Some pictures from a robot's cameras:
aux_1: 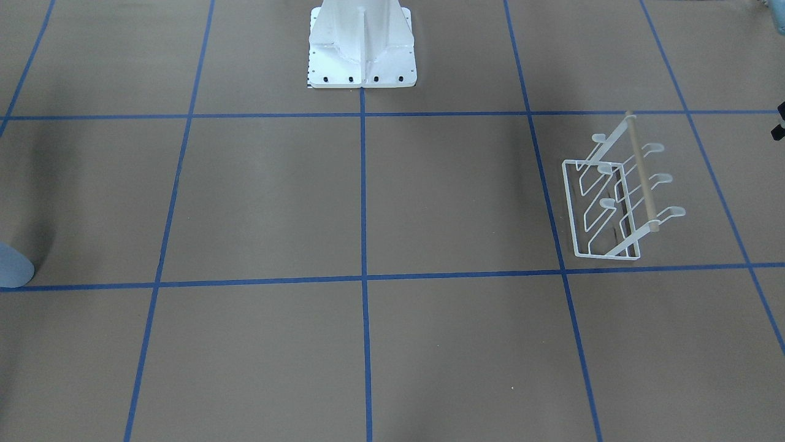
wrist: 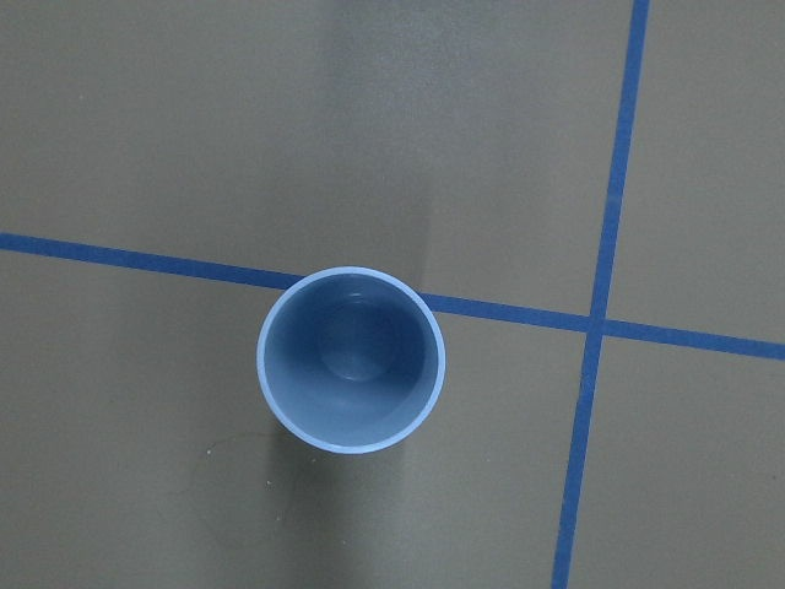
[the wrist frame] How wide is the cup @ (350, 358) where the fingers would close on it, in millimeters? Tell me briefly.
Approximately 80 millimeters.
